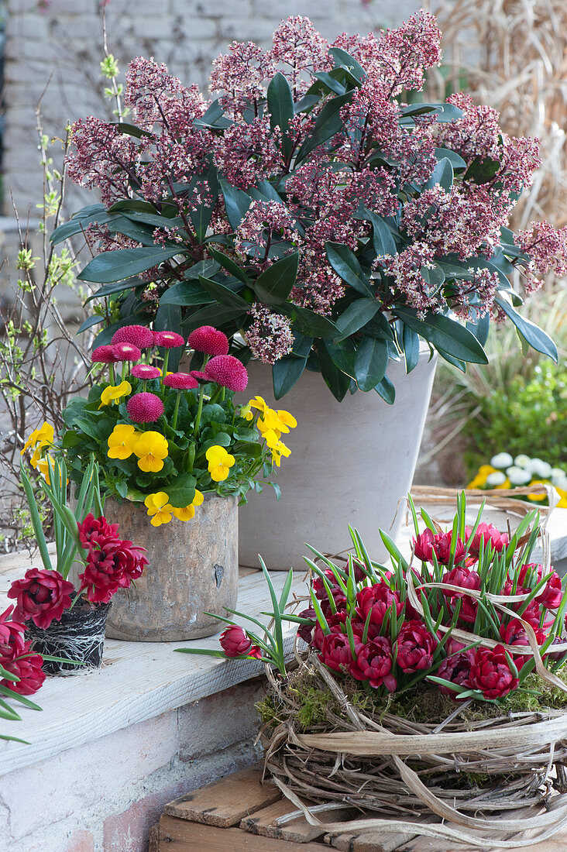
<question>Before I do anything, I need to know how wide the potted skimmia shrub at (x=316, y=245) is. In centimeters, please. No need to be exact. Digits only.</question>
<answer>51</answer>
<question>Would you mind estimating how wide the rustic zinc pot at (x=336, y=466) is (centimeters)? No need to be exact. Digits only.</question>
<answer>23</answer>
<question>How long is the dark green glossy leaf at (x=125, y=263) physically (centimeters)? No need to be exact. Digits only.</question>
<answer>11</answer>
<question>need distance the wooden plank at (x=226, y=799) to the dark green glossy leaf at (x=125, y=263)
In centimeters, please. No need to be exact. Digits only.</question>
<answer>54</answer>
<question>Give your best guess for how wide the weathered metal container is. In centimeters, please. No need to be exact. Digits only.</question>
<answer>15</answer>
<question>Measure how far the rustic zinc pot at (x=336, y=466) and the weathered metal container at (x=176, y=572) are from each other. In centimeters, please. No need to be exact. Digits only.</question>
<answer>27</answer>
